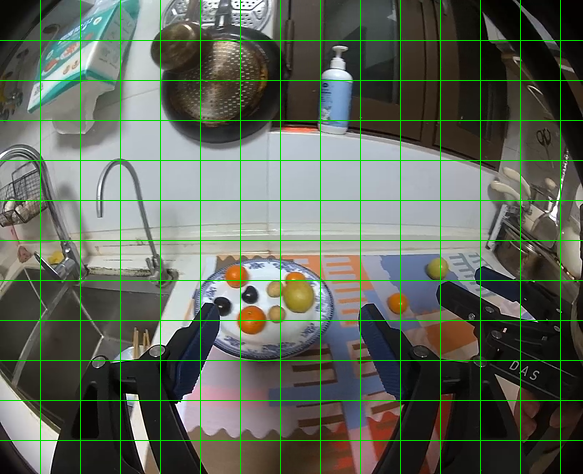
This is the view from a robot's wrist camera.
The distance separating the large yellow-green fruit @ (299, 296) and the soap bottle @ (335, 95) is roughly 353 millimetres.
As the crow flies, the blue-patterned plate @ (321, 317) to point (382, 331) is 239 millimetres.
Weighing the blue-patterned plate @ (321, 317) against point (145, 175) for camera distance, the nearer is the blue-patterned plate @ (321, 317).
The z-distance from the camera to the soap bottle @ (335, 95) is 332 millimetres.
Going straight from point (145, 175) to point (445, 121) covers 720 millimetres.
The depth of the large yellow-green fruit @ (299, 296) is 317 millimetres.
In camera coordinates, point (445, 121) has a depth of 404 millimetres.
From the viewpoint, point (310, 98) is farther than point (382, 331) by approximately 297 millimetres.
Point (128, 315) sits 316 millimetres from the camera.
